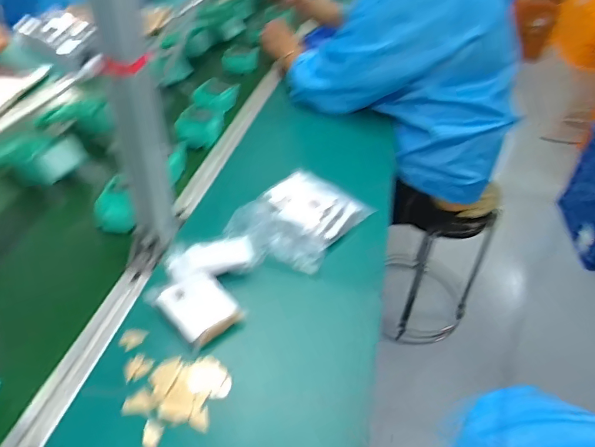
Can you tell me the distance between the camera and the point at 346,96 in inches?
39.64

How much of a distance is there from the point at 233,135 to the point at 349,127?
296mm

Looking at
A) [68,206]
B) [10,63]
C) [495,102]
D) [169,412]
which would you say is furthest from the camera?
[10,63]

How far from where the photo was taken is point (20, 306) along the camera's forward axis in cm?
57.6

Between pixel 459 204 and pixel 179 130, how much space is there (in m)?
0.662

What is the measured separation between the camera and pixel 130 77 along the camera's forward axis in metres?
0.473

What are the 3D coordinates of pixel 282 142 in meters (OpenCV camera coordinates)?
(-0.036, -0.193, 1.071)

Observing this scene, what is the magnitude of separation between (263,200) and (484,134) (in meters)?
0.542

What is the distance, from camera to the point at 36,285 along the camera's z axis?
0.588m

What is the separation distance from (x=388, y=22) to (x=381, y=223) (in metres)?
0.463

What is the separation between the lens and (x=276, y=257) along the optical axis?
62.4cm

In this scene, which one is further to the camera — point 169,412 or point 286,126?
point 286,126

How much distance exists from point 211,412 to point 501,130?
0.813 m

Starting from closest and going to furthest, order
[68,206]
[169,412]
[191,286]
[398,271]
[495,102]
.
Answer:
[169,412] < [191,286] < [68,206] < [495,102] < [398,271]

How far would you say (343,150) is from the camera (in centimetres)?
107.7

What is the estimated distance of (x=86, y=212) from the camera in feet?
2.289

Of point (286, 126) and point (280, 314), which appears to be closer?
point (280, 314)

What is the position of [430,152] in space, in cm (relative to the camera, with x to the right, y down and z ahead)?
(29.6, -15.7, 100.4)

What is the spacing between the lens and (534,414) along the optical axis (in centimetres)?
32.8

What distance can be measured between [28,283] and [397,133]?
765 millimetres

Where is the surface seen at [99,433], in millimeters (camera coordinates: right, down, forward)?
(-191, 203, 437)

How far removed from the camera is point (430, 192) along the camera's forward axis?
1066mm
